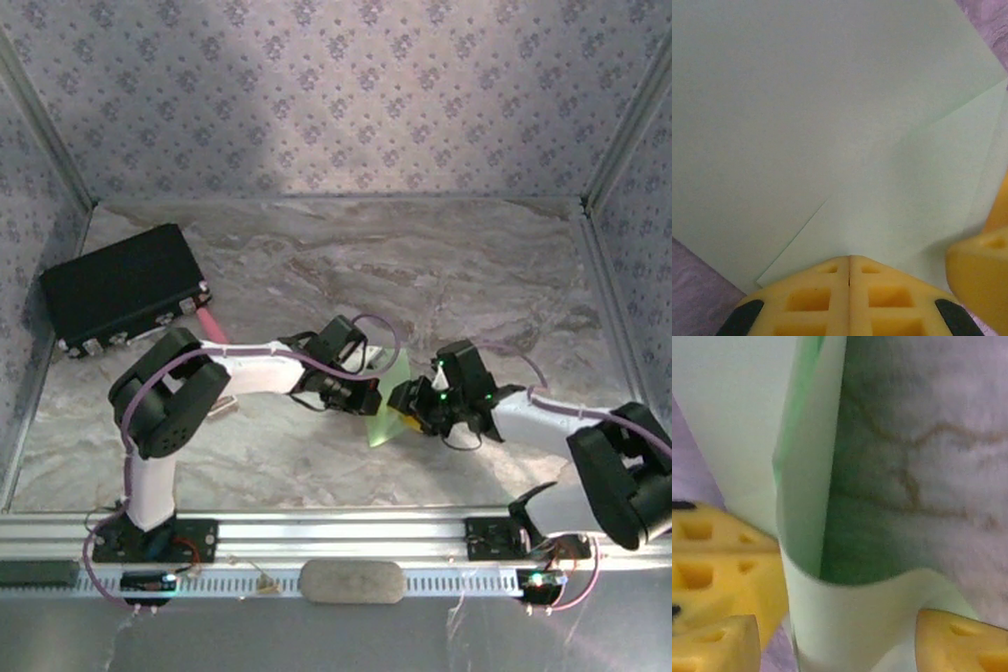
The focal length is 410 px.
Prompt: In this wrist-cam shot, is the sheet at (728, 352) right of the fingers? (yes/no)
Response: no

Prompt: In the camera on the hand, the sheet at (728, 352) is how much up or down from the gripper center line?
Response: up 55 millimeters

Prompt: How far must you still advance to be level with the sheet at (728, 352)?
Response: around 45 millimeters

